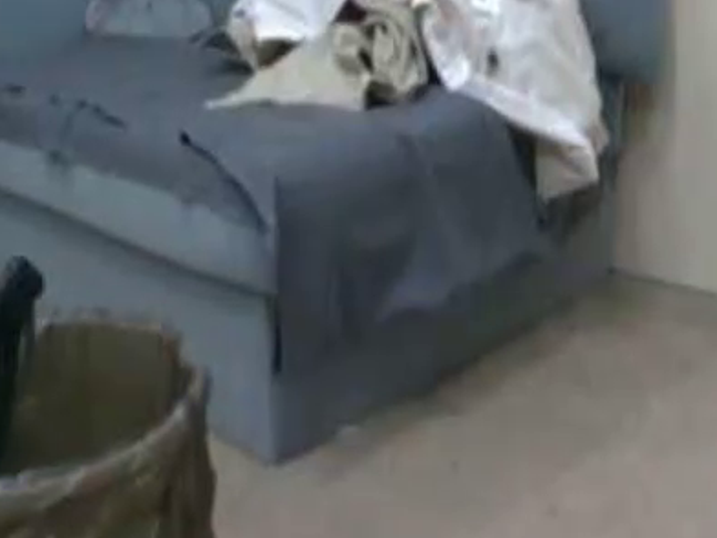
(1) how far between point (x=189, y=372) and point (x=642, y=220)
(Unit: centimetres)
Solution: 102.7 cm
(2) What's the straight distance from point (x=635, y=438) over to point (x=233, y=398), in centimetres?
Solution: 48.3 cm
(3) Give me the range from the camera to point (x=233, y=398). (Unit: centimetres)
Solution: 107.3 cm
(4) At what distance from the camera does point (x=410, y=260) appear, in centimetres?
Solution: 107.1 cm
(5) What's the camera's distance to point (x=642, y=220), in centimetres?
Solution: 146.5 cm
